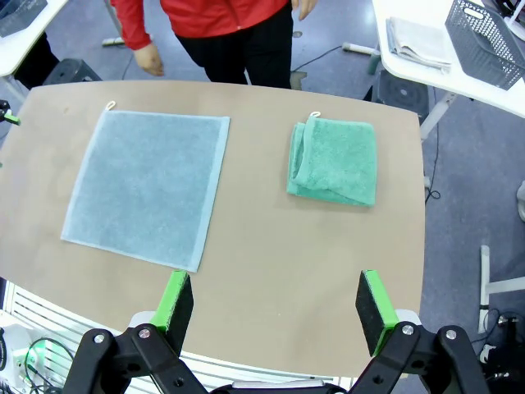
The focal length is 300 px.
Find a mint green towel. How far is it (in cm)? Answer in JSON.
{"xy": [334, 159], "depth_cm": 56.9}
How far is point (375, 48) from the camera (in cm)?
179.6
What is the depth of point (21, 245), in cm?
56.5
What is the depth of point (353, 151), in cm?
57.8
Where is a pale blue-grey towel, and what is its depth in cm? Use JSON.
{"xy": [147, 184], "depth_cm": 60.1}
